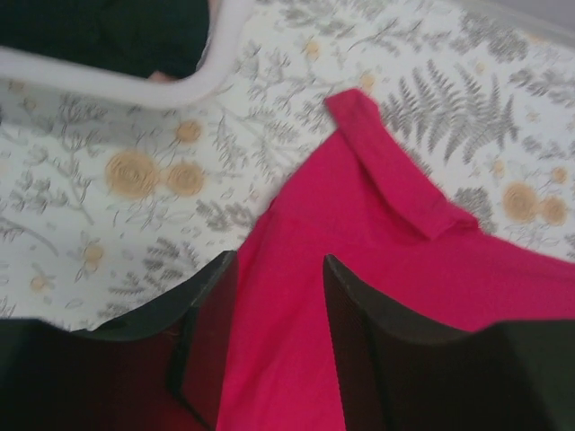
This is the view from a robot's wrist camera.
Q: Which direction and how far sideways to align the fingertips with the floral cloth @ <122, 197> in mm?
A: left: 120
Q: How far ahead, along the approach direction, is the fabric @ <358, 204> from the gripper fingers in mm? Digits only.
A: 118
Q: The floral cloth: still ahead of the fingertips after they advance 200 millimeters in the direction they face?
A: No
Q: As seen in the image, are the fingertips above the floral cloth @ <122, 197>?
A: No
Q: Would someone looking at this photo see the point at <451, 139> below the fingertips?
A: No
